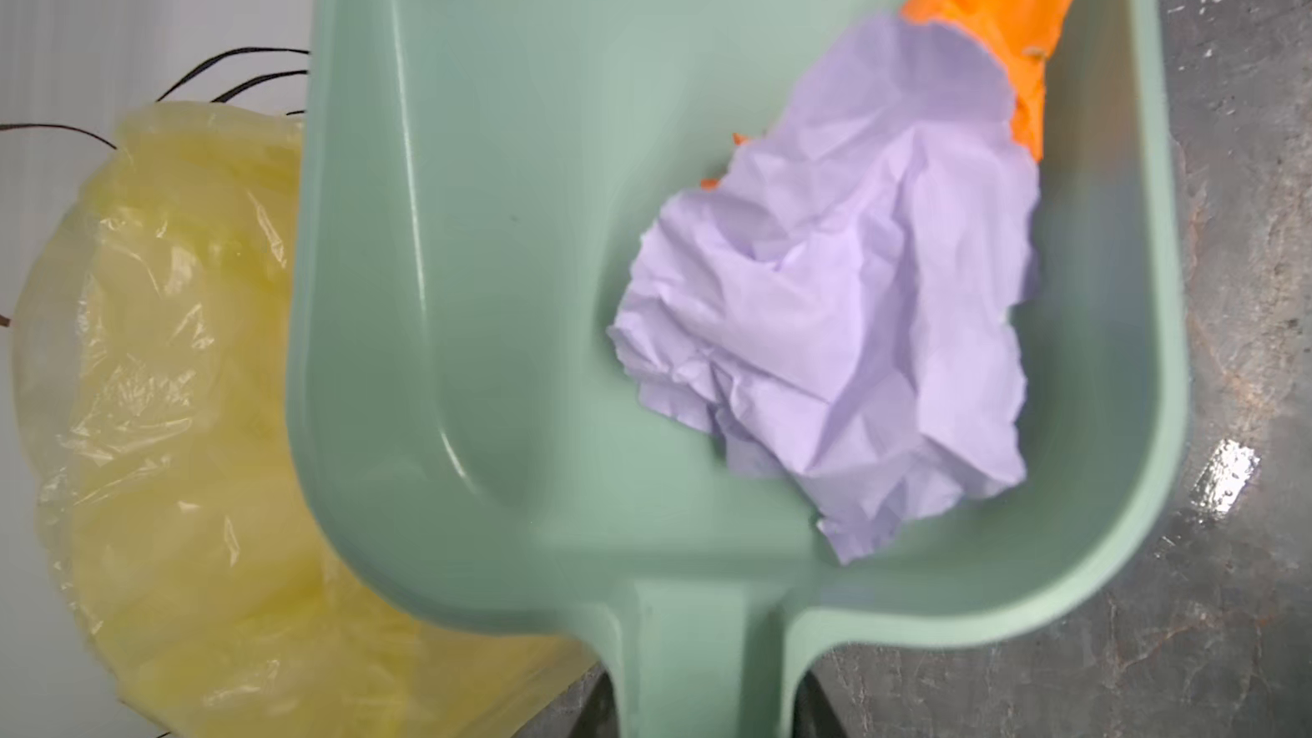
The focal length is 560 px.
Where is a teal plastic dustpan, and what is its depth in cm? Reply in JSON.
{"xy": [550, 51], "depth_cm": 11.4}
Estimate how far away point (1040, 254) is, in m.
0.101
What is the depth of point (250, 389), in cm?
23.3
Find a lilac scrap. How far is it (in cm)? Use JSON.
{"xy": [811, 330], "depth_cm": 9.6}
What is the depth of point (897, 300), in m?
0.094
